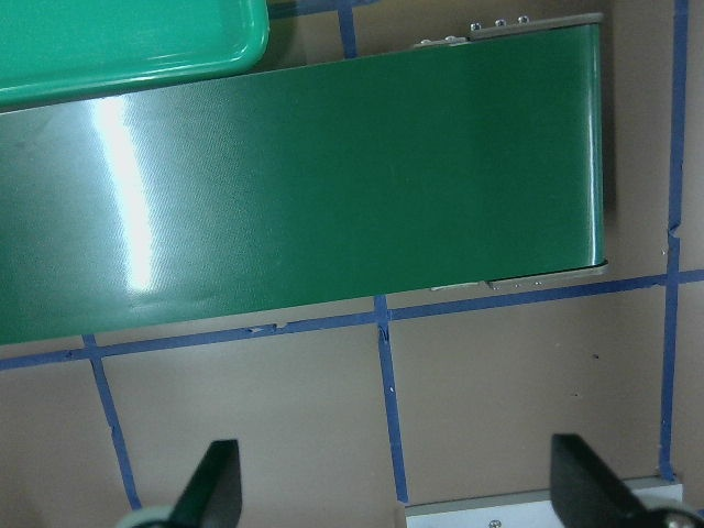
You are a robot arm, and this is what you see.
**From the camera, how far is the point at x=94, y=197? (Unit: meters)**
approx. 0.325 m

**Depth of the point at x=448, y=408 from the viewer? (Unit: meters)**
approx. 0.445 m

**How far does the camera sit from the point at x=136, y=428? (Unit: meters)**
approx. 0.448 m

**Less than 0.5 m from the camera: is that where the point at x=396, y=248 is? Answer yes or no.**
yes

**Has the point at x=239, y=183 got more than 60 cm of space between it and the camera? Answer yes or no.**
no

